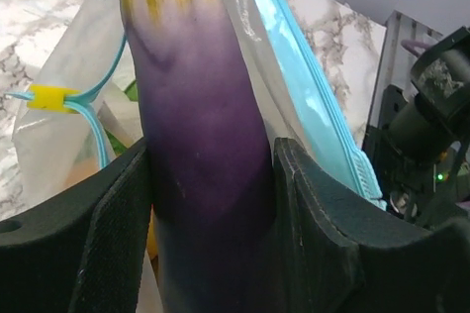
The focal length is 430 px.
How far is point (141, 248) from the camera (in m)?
0.120
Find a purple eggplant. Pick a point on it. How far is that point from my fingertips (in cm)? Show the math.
Where the fingertips would meet: pixel (215, 147), depth ≈ 14.9 cm
Purple eggplant: pixel (207, 147), depth ≈ 12.3 cm
Forward = object depth - fingertip depth = 12.3 - 14.9 = -2.6 cm
Right of the fingertips ≈ -0.1 cm
Down from the fingertips ≈ -0.3 cm
Total distance = √(forward² + right² + down²) = √((-2.6)² + (-0.1)² + (-0.3)²) = 2.6 cm
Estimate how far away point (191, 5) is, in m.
0.123
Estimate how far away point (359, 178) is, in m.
0.132
